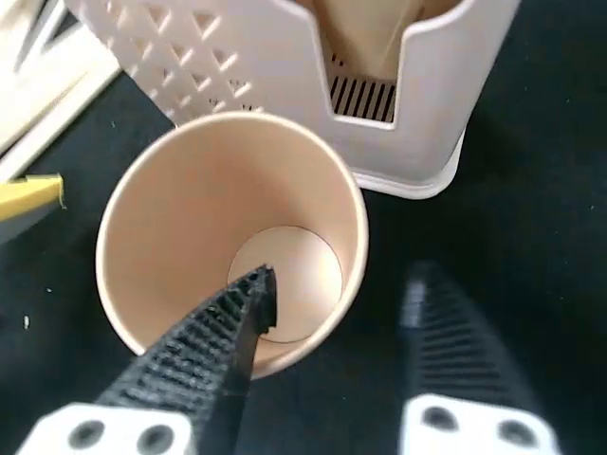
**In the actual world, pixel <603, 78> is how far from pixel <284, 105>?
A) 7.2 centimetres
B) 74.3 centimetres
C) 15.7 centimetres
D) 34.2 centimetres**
C) 15.7 centimetres

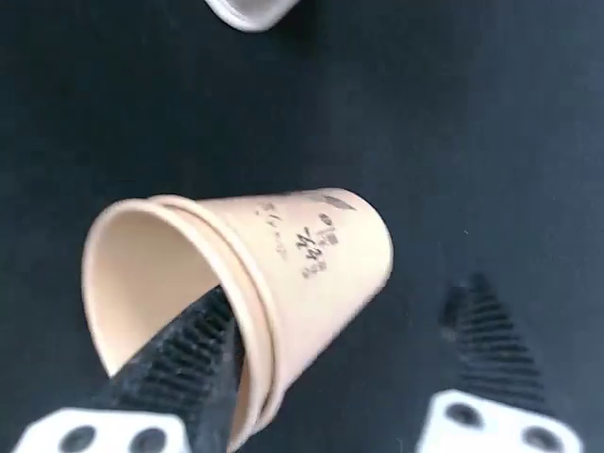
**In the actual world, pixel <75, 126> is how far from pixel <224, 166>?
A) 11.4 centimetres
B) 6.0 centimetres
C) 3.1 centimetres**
B) 6.0 centimetres

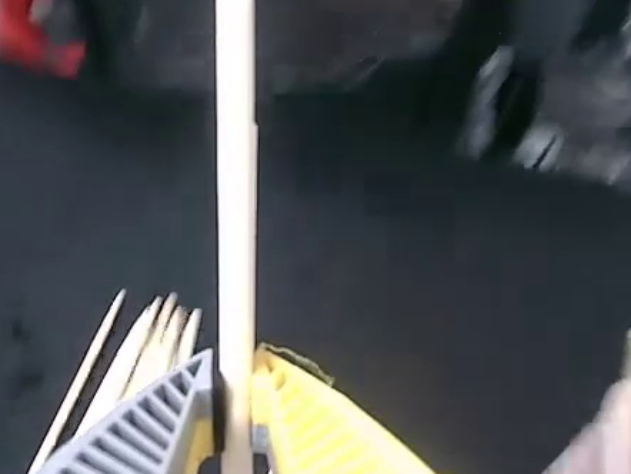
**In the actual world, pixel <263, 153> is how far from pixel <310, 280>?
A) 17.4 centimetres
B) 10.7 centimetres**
B) 10.7 centimetres

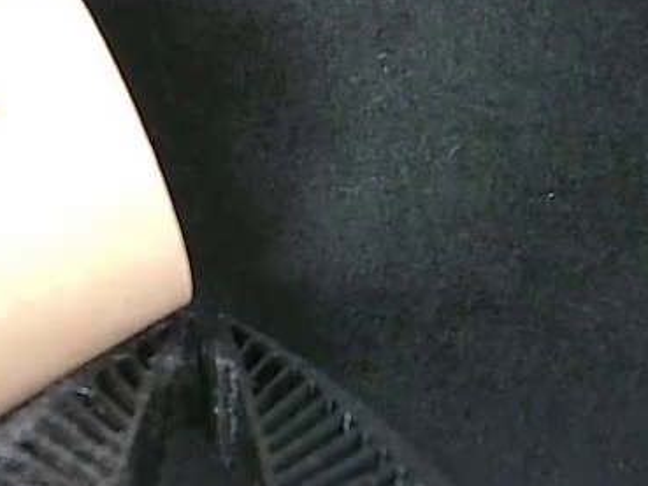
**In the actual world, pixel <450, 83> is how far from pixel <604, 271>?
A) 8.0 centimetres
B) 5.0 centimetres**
B) 5.0 centimetres

